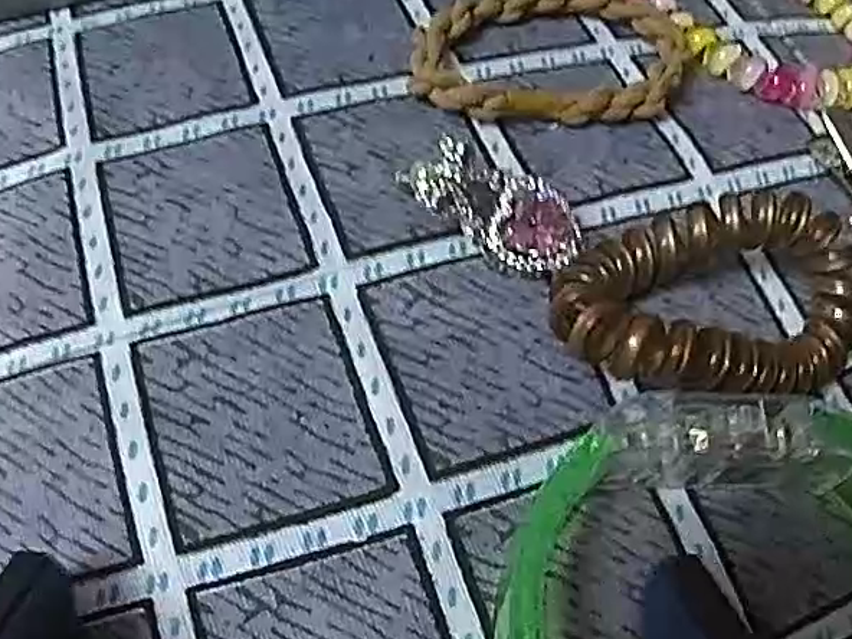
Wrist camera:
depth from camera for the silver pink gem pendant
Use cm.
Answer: 15.1cm
